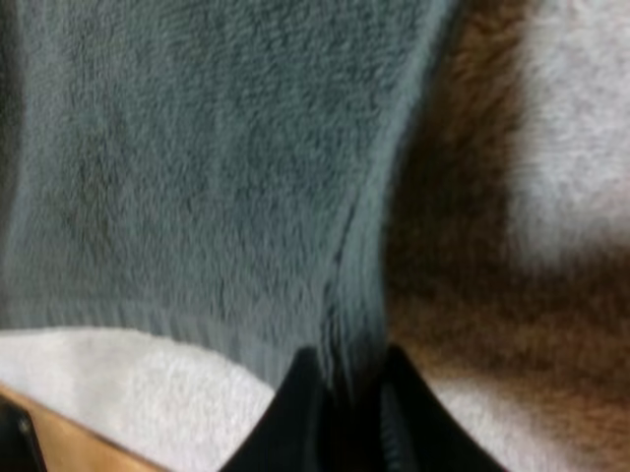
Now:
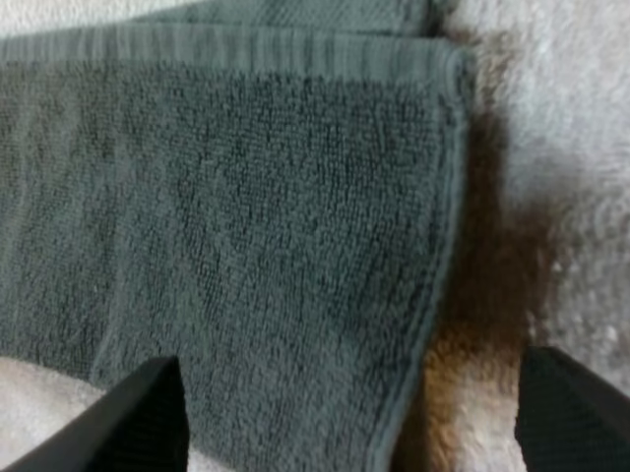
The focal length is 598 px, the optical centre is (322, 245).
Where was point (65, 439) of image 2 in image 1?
on the gripper
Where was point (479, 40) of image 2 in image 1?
out of view
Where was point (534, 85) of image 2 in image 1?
out of view
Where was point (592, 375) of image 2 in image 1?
on the gripper
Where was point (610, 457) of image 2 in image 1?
on the gripper
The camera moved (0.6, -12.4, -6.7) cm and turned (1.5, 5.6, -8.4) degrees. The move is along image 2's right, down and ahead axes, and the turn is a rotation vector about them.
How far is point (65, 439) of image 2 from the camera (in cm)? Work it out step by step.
Same point in image 1: it moves with the camera, so can't triangulate
Depth ~ 7.8 cm
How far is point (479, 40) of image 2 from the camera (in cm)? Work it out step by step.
Same point in image 1: out of view, so can't triangulate
Depth ~ 14.3 cm
